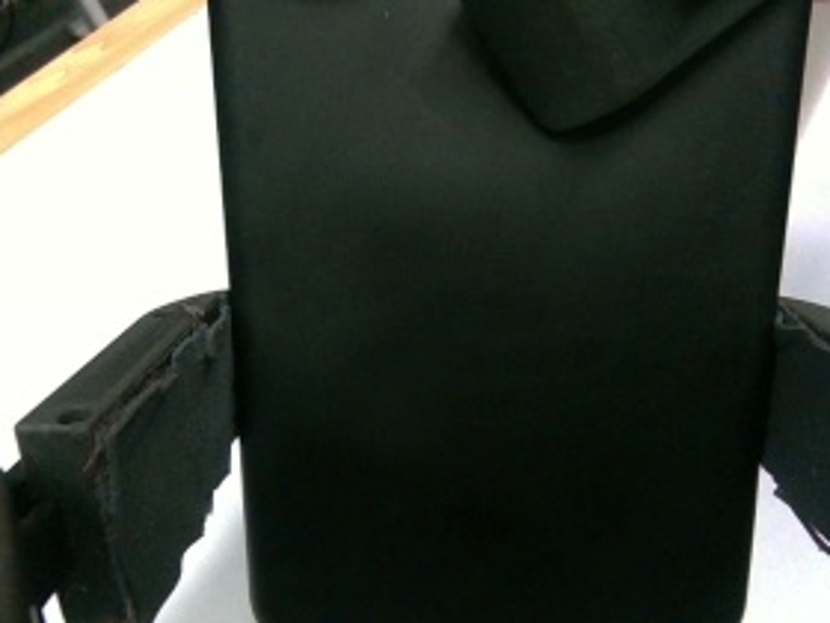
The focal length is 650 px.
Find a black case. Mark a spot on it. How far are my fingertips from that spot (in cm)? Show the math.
Where the fingertips would meet: at (487, 352), depth ≈ 11.4 cm
Black case: at (505, 280), depth ≈ 7.9 cm
Forward = object depth − fingertip depth = 7.9 − 11.4 = -3.5 cm
Right of the fingertips ≈ -0.1 cm
Down from the fingertips ≈ -1.1 cm
Total distance = √(forward² + right² + down²) = √((-3.5)² + (-0.1)² + (-1.1)²) = 3.7 cm
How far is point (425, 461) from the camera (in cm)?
8.2
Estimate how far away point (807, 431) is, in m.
0.079
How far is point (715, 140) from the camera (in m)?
0.076
